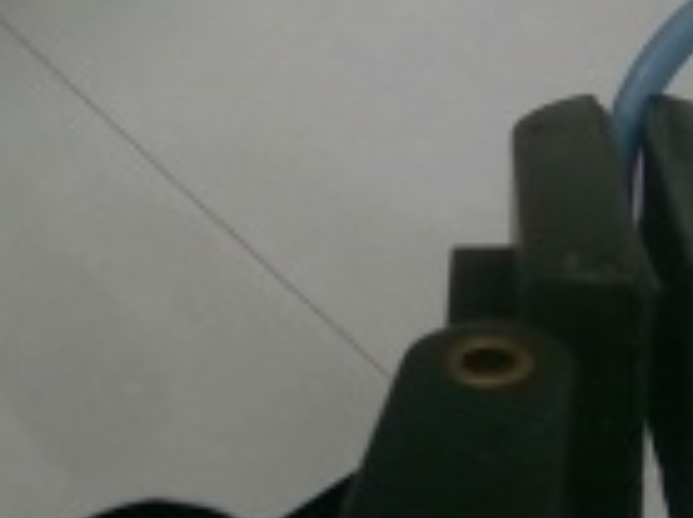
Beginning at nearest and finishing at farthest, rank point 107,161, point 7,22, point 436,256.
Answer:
point 436,256, point 107,161, point 7,22

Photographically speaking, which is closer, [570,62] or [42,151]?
[570,62]

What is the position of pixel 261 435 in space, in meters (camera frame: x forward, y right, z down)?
(0.201, -0.014, 0.031)

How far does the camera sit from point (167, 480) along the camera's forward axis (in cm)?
20.3

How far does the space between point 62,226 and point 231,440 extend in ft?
0.20

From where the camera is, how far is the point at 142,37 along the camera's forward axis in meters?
0.24

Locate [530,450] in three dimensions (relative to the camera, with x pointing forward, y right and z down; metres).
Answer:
(0.063, 0.011, 0.011)

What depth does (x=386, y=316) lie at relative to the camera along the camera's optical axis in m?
0.20

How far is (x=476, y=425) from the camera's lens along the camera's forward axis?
0.07 m

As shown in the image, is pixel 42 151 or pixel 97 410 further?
pixel 42 151

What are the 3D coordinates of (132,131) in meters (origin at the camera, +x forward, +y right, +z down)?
(0.234, -0.044, -0.027)

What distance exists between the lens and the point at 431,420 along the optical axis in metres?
0.07

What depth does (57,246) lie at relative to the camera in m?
0.23

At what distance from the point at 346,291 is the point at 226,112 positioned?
49 millimetres

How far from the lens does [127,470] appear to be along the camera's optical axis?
0.20 meters

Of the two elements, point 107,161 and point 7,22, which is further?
point 7,22

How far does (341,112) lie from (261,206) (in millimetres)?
25

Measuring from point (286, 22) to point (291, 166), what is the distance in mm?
36

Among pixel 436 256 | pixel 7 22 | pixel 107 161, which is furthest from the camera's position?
pixel 7 22

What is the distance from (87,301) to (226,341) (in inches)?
1.19

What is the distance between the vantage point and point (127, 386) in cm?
21.2

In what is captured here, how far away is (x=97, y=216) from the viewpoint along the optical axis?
0.747ft

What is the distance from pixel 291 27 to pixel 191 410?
83mm
